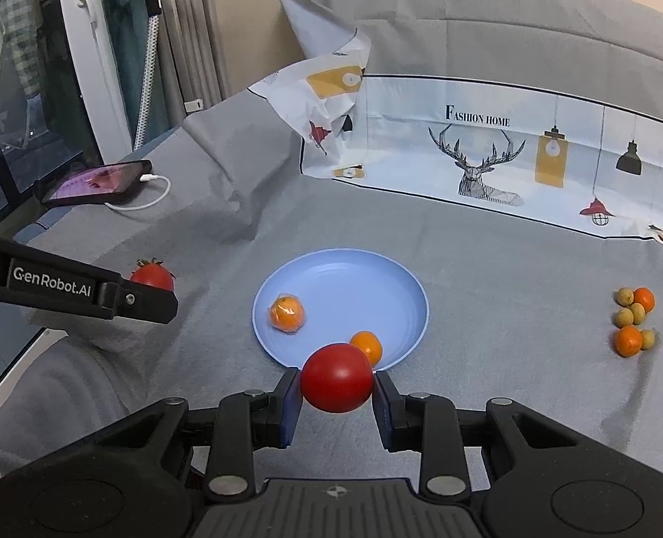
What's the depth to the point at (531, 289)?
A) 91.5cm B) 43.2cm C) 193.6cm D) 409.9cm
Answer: B
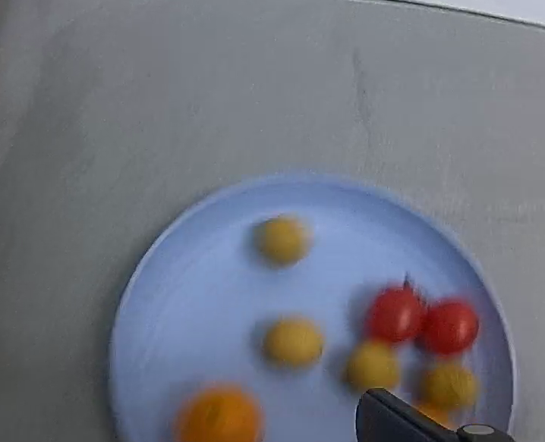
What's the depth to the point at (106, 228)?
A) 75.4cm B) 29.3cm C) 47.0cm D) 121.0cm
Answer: B
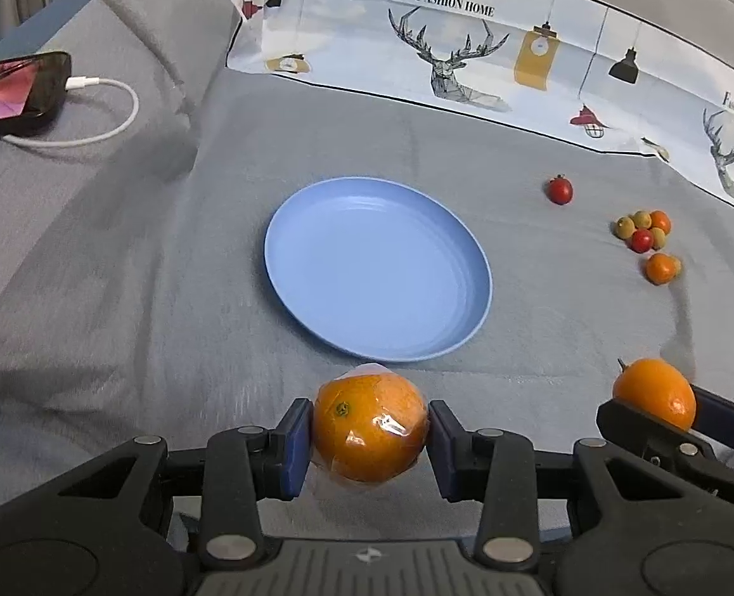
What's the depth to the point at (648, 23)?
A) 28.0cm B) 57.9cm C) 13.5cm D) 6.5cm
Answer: B
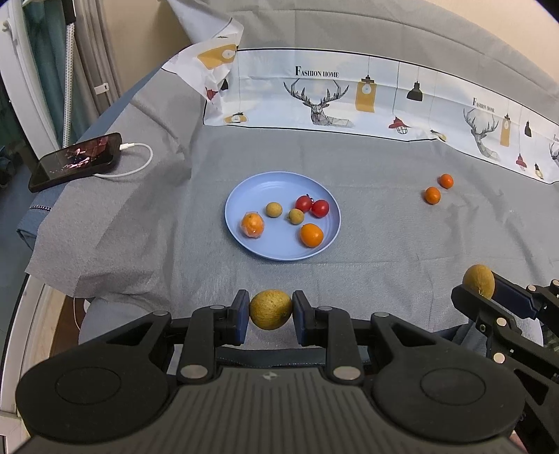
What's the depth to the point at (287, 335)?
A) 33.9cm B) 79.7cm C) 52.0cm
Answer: A
